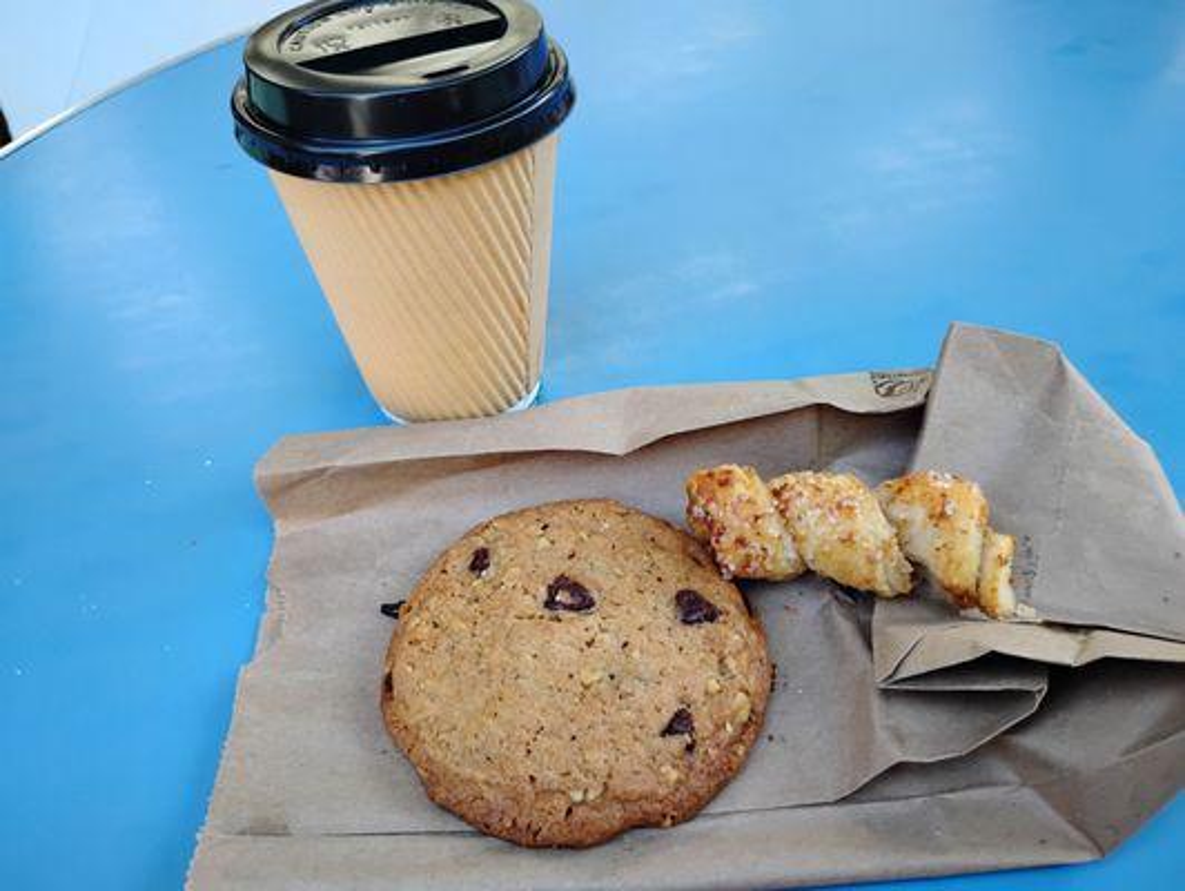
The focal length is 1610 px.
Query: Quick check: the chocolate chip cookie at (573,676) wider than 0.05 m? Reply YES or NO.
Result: YES
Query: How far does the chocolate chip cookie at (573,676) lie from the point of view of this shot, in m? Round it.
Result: 0.41 m
